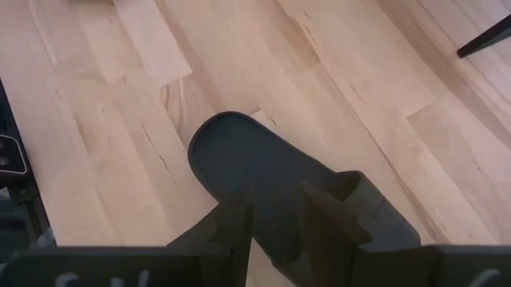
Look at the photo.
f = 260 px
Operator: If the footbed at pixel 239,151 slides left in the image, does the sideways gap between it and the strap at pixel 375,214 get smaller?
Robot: no
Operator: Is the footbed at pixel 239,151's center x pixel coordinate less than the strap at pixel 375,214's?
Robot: yes
